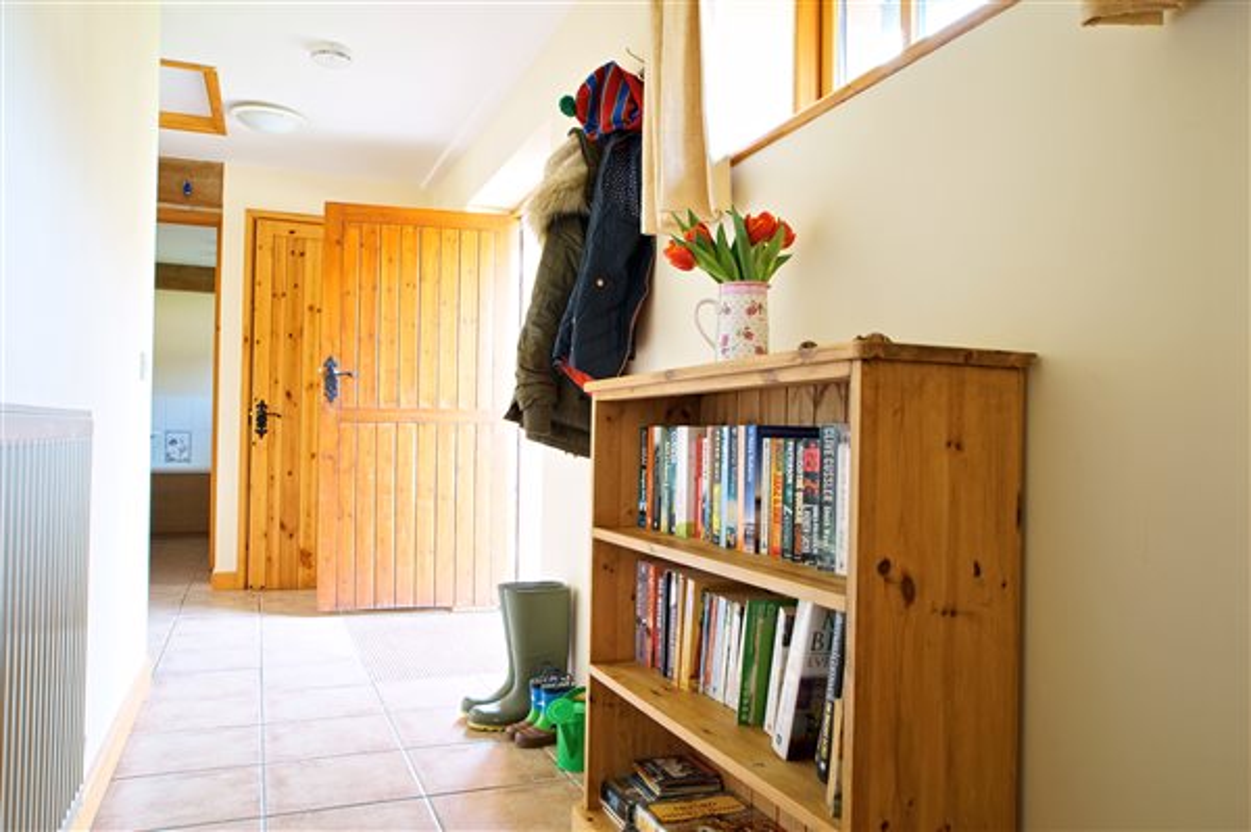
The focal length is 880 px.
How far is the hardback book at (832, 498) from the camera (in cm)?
138.9
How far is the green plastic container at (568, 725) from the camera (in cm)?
235.2
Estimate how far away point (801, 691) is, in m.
1.398
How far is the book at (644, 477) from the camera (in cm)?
202.7
